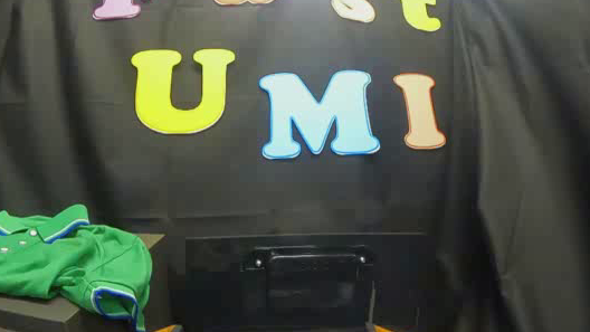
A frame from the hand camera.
[request] closer to camera: the spot at pixel 254,242 or the spot at pixel 358,114?
[reply] spot at pixel 254,242
[request] i need the depth for the spot at pixel 186,32
Give it in cm. Just the number.
[reply] 110.6
[request] Give the depth of the spot at pixel 50,195 relative to the camera. Give it in cm. Just the number.
[reply] 93.6
[request] How far off is the spot at pixel 523,177 from whoever took this picture in cm? Just the number.
[reply] 98.6
